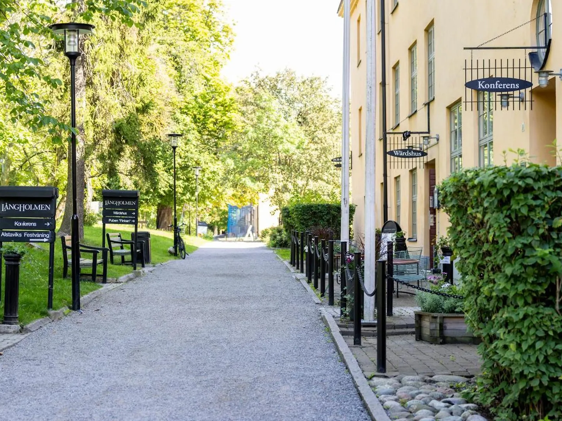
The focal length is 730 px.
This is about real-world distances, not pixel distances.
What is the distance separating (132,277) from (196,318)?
21.9 ft

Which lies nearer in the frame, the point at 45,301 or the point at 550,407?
the point at 550,407

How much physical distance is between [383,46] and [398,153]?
387 centimetres

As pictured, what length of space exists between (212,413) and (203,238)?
46.0 m

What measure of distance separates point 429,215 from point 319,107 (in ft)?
97.4

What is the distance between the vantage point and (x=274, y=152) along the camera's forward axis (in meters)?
44.0

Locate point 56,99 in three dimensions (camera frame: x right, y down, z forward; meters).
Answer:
(-7.15, -3.53, 22.94)

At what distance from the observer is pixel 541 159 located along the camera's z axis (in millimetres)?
11408

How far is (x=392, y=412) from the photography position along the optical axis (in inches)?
218

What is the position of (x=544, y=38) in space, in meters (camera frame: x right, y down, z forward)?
(3.83, -2.51, 10.81)

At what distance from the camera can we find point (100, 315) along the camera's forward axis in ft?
36.5

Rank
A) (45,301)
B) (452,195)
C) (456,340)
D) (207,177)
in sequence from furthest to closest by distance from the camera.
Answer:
(207,177), (45,301), (456,340), (452,195)

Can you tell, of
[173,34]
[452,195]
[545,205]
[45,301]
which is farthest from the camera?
[173,34]

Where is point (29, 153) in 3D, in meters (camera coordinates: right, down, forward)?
(-15.81, -3.60, 45.16)

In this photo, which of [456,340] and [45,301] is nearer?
[456,340]

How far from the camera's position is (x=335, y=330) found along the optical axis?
9292 mm

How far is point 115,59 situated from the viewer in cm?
2425

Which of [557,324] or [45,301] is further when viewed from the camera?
[45,301]

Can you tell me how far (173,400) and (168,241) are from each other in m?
27.6

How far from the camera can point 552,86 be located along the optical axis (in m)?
10.8

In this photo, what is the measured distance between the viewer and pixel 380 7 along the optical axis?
21894 mm

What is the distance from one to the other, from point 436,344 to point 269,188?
119ft

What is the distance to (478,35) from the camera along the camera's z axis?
45.4ft
